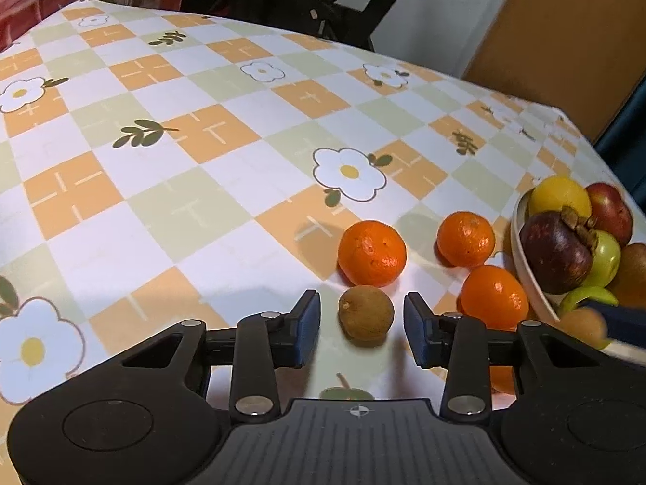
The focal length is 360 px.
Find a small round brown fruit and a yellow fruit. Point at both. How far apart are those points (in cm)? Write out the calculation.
Small round brown fruit: at (365, 308), depth ≈ 15.9 cm
Yellow fruit: at (558, 191), depth ≈ 25.0 cm
Difference in the image plane ≈ 16.3 cm
Depth difference = 25.0 − 15.9 = 9.1 cm
Distance = √(difference in the image plane² + depth difference²) = √(16.3² + 9.1²) = 18.7 cm
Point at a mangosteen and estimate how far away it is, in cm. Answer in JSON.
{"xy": [558, 243], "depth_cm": 20.1}
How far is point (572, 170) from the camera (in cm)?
42.3
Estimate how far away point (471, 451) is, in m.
0.049
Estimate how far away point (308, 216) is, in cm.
21.3
